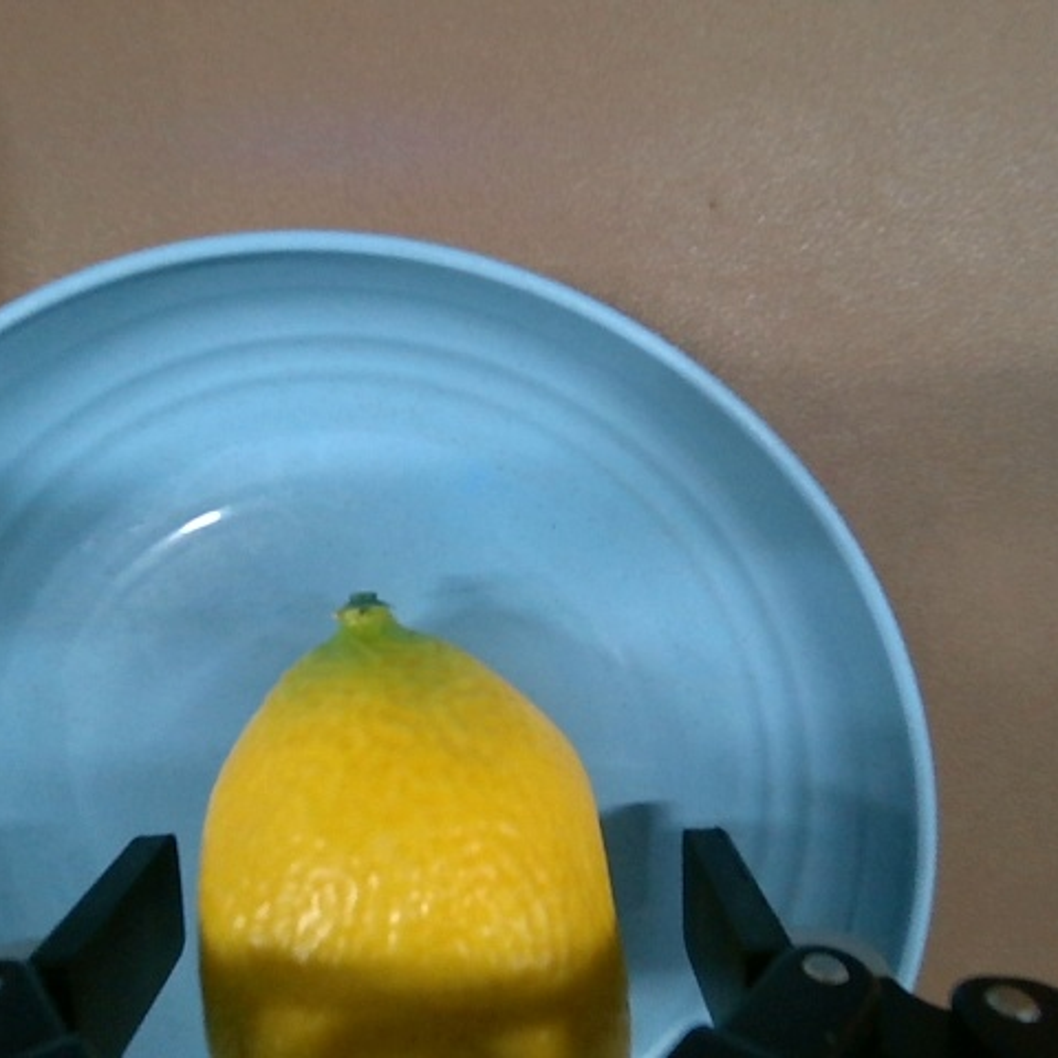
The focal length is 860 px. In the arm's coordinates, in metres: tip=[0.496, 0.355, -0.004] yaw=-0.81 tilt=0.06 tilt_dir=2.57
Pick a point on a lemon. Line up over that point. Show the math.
Lemon: at (408, 891)
Where the gripper would land: (434, 843)
Offset right in the image ≈ 0.005 m (as if seen from straight overhead; perspective puts the point's pixel left of the landing spot)
Offset up in the image ≈ 0.027 m (as if seen from straight overhead; perspective puts the point's pixel below the landing spot)
Image right, in the arm's axes = (cos(yaw), sin(yaw)) = (cos(-0.81), sin(-0.81)) = (0.689, -0.724)
Image up, in the arm's axes = (-sin(yaw), cos(yaw)) = (0.724, 0.689)
Move = offset right × image right + offset up × image up = 0.005 × (0.689, -0.724) + 0.027 × (0.724, 0.689) = (0.023, 0.015) m
New position = tip + move = (0.496, 0.355) + (0.023, 0.015) = (0.519, 0.370) m
Distance to move = √(0.023² + 0.015²) = 0.027 m
Lined up already (within 0.02 m)? 0.027 ≥ 0.02, so no
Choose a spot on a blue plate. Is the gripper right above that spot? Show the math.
Blue plate: at (76, 541)
Where the gripper would land: (434, 843)
Offset right in the image ≈ -0.057 m
Offset up in the image ≈ 0.061 m
Image right, in the arm's axes = (cos(yaw), sin(yaw)) = (cos(-0.81), sin(-0.81)) = (0.689, -0.724)
Image up, in the arm's axes = (-sin(yaw), cos(yaw)) = (0.724, 0.689)
Move = offset right × image right + offset up × image up = -0.057 × (0.689, -0.724) + 0.061 × (0.724, 0.689) = (0.005, 0.083) m
New position = tip + move = (0.496, 0.355) + (0.005, 0.083) = (0.501, 0.438) m
Distance to move = √(0.005² + 0.083²) = 0.083 m
Lined up (within 0.02 m)? 0.083 ≥ 0.02, so no
